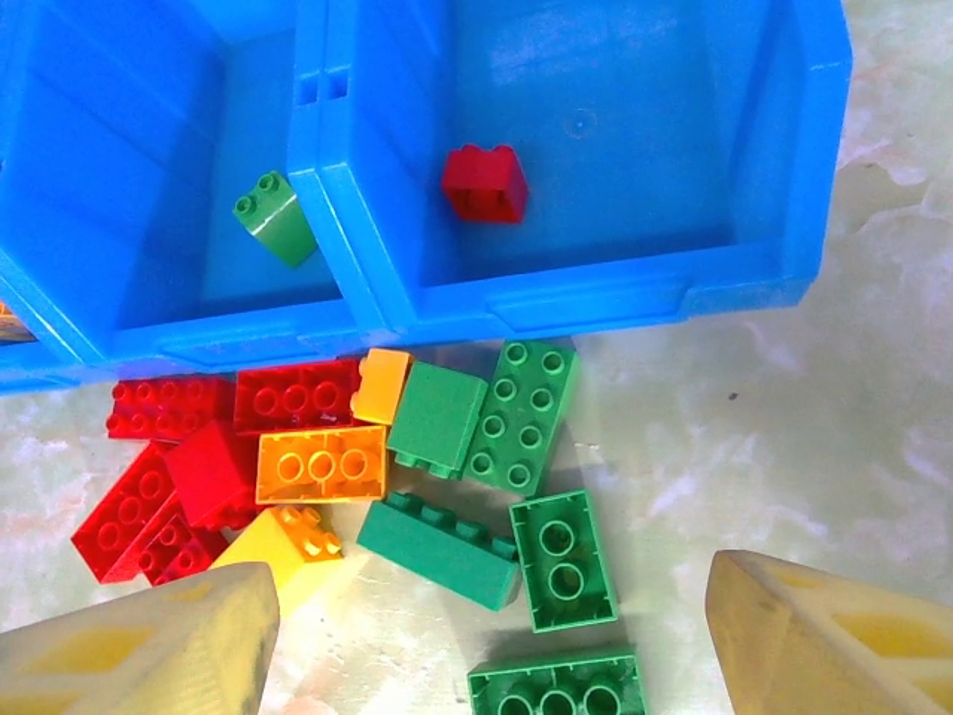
Prompt: Work out how far left or right the green lego at 276,216 is from the claw.
Response: Left 10.5 cm

Prompt: how far should the hand go to the side and up or down to be in front of the red lego at 484,183
Response: Left 0.0 cm; up 3.5 cm

Prompt: Distance from the jaw tips to the green lego at 276,216 along the approach axis?
Response: Approximately 22.4 cm

